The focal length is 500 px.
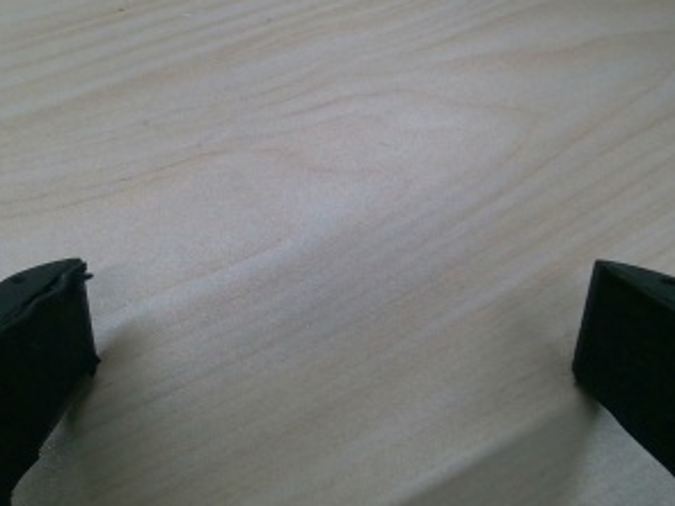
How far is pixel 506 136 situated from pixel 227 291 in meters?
0.08

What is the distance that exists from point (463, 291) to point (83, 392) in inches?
3.09

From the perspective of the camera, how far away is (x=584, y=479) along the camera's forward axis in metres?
0.09

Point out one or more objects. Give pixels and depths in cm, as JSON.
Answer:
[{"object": "wooden table", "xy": [264, 152], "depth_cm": 11.8}]

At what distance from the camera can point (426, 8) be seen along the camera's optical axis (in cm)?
14.4

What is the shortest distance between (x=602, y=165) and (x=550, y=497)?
0.250 feet

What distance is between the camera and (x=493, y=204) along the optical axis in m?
0.12

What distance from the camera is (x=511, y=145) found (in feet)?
0.41

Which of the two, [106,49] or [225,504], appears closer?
[225,504]

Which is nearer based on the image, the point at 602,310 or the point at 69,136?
the point at 602,310

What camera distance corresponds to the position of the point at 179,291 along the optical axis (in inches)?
3.97

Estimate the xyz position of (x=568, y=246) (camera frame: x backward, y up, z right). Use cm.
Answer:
(-11.3, 0.1, 5.0)

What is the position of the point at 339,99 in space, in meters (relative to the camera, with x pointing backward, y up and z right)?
(-0.127, 0.039, 0.000)

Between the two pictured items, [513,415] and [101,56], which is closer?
[513,415]

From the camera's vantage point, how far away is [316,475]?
8.8cm

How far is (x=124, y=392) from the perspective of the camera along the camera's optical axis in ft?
0.30

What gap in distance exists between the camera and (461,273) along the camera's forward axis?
0.11 meters
